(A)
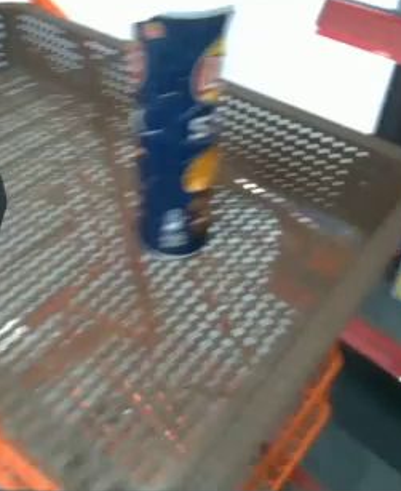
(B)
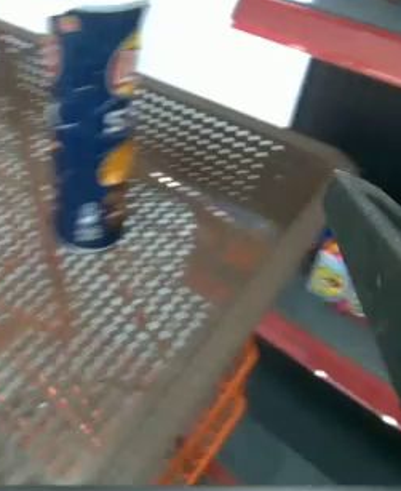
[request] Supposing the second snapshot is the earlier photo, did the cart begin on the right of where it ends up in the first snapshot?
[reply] No.
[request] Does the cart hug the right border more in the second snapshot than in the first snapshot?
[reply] No.
